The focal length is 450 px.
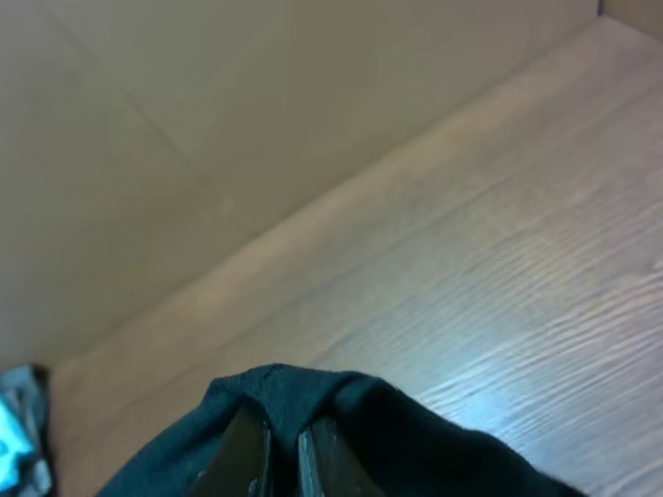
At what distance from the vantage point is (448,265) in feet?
2.120

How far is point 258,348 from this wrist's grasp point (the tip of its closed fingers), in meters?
0.618

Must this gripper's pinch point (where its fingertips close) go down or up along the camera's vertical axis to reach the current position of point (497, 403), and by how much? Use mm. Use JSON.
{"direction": "down", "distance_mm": 146}

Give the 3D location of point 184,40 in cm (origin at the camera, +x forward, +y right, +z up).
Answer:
(50.2, -17.1, 24.2)

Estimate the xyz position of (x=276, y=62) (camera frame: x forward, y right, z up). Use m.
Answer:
(0.576, -0.072, 0.241)

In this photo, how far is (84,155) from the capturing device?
21.46 inches

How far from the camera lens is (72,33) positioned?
44.3 cm

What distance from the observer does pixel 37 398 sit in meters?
0.771

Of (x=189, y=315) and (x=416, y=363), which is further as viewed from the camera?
(x=189, y=315)

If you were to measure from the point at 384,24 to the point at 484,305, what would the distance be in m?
0.394

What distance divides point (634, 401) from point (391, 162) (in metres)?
0.461

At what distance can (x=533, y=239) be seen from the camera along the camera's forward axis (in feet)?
2.031

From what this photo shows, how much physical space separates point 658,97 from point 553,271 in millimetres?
292

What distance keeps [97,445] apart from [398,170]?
0.683m

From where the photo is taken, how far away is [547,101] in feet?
2.345

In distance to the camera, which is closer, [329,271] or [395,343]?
[395,343]

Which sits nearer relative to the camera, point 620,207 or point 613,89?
point 620,207

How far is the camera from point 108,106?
1.694 feet

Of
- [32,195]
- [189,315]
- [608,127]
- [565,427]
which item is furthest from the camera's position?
[189,315]

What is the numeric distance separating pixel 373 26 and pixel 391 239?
300 millimetres

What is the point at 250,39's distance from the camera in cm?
53.9

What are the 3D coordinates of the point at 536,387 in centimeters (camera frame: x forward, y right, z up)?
(53.5, 23.1, -15.8)

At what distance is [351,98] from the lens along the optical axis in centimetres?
67.1

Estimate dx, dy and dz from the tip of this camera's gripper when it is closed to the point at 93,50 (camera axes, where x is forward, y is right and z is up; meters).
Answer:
(0.369, -0.251, 0.253)

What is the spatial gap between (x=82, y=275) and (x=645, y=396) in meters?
0.759

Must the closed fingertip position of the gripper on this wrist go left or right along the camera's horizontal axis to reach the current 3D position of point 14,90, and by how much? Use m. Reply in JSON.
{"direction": "left", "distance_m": 0.337}

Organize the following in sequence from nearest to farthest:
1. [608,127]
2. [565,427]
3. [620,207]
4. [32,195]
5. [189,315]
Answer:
[565,427]
[32,195]
[620,207]
[608,127]
[189,315]
